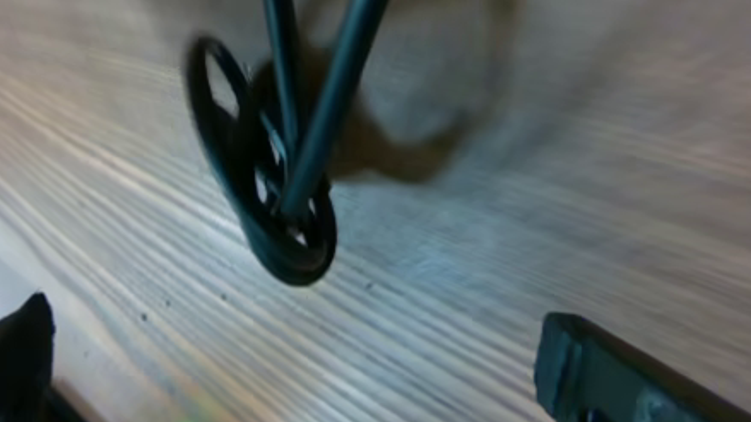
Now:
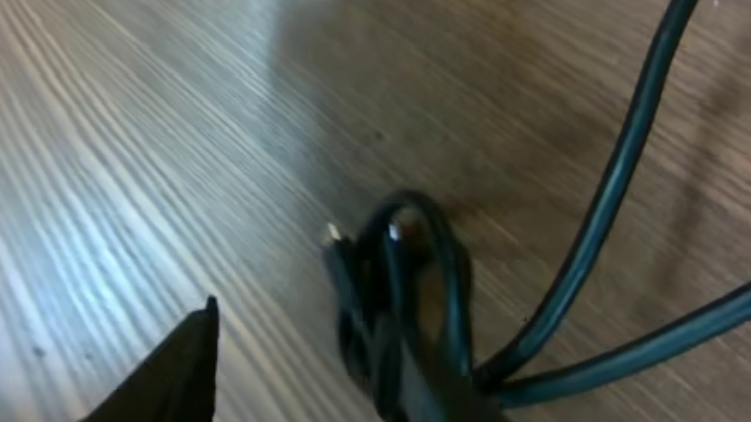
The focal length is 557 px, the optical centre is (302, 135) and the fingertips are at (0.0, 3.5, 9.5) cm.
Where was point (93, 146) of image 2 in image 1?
[79, 145]
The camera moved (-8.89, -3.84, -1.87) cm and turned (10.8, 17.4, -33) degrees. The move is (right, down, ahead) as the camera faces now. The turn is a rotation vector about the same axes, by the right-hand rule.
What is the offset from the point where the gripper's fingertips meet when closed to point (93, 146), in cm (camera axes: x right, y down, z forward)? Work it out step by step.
Match in image 1: (79, 145)
Lens distortion: small
Without the rotation = (79, 145) rotated by (-10.8, -17.4, 33) degrees = (-135, 56)
Disparity in x = -135 - 93 = -228 px
Pixels from centre = -135 - 302 = -437 px
Depth = (focal length × move right - pixels from centre × move ahead) / disparity = (557 × (-8.89) - (-437) × (-1.87)) / (-228) = (-4951.73 - 817.19) / (-228) = -5768.92 / (-228) = 25.3 cm
Right of the camera = (x - centre x) × depth / focal length = (93 - 302) × 25.3 / 557 = -9.5 cm
Down from the camera = (y - centre y) × depth / focal length = (146 - 135) × 25.3 / 557 = 0.5 cm
Offset = (right, down, depth) - fingertips = (-9.5, 0.5, 25.3) - (0.0, 3.5, 9.5) = (-9.5, -3.0, 15.8) cm
Between the fingers? no
